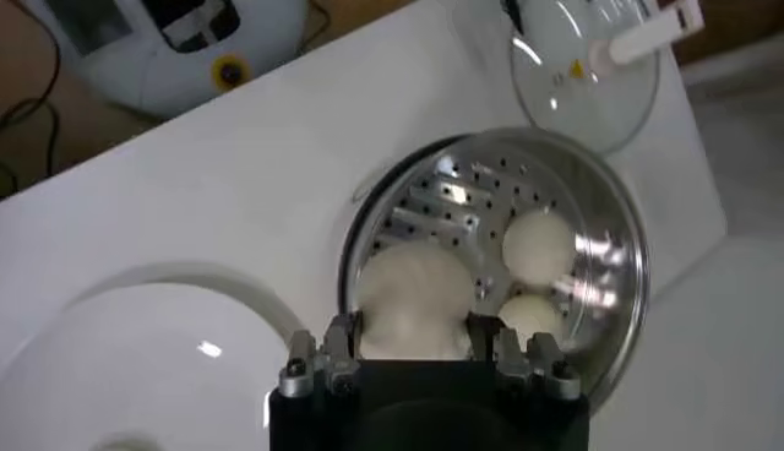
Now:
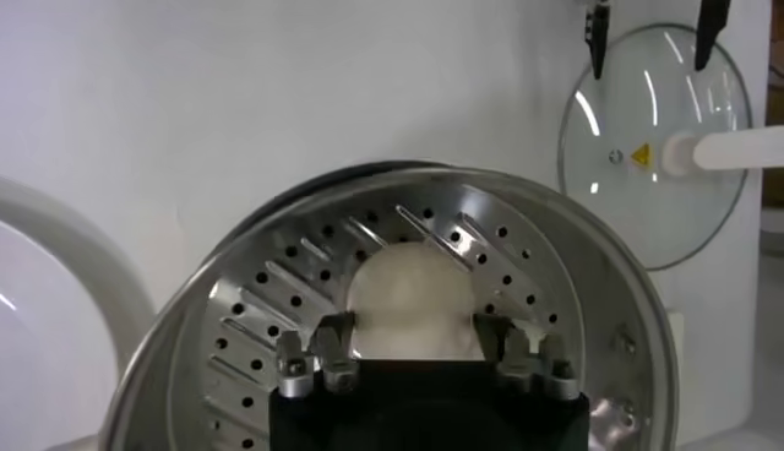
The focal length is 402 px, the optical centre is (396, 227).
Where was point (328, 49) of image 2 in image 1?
[334, 87]
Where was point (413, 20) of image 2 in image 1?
[381, 43]
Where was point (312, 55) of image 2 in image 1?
[325, 96]
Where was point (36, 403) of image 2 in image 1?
[245, 396]
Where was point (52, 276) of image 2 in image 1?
[223, 310]
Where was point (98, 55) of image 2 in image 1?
[193, 155]
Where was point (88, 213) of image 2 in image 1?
[227, 261]
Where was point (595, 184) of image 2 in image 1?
[553, 100]
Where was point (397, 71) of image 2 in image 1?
[384, 83]
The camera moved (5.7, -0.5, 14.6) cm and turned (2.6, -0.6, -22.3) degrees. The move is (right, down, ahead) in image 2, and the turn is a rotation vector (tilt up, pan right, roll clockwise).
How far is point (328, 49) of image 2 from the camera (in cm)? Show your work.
Match in image 1: (334, 87)
Lens distortion: small
Without the rotation = (334, 87) rotated by (-2.6, 0.6, 22.3) degrees = (392, 95)
Disparity in x = 392 - 328 = 64 px
Pixels from centre = 392 - 396 = -4 px
Depth = (focal length * move right - pixels from centre * move ahead) / disparity = (402 * 5.7 - (-4) * 14.6) / 64 = (2291.4 - (-58.4)) / 64 = 2349.8 / 64 = 36.7 cm
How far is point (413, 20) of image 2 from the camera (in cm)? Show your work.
Match in image 1: (381, 43)
Lens distortion: small
Without the rotation = (381, 43) rotated by (-2.6, 0.6, 22.3) degrees = (452, 73)
Disparity in y = 73 - 20 = 53 px
Pixels from centre = 73 - 227 = -154 px
Depth = (focal length * move down - pixels from centre * move ahead) / disparity = (402 * (-0.5) - (-154) * 14.6) / 53 = (-201 - (-2248.4)) / 53 = 2047.4 / 53 = 38.6 cm
